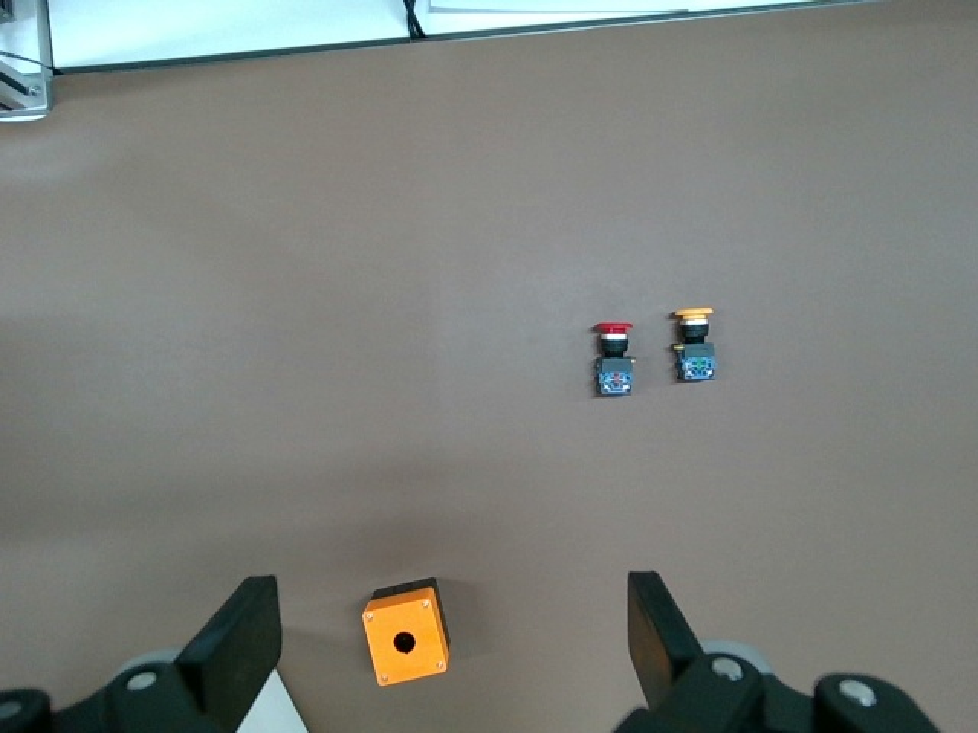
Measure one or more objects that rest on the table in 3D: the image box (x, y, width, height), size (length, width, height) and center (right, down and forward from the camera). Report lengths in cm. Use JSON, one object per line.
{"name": "orange box", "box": [362, 579, 87, 107], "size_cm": [8.7, 8.0, 6.1], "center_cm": [-8.2, 27.5, 62.6]}
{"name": "small blue black device", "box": [672, 307, 45, 75], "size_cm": [7.7, 3.9, 3.0], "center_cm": [21.9, -2.4, 63.7]}
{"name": "small blue black device", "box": [594, 322, 40, 74], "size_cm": [7.7, 3.6, 2.9], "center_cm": [13.3, -0.8, 63.8]}

